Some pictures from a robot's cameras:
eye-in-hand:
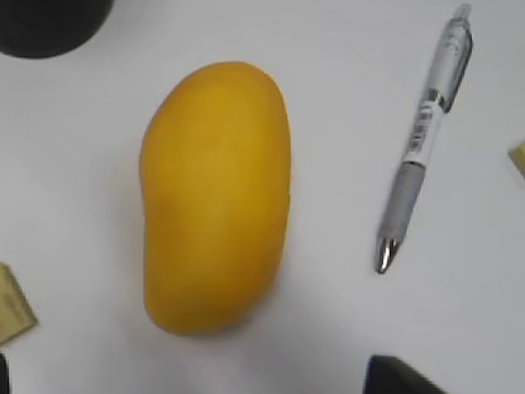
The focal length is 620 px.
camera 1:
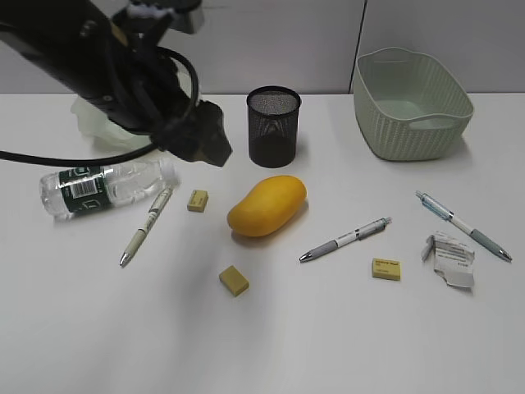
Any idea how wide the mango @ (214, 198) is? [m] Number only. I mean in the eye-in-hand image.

0.060

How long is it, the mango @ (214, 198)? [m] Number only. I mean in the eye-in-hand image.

0.112

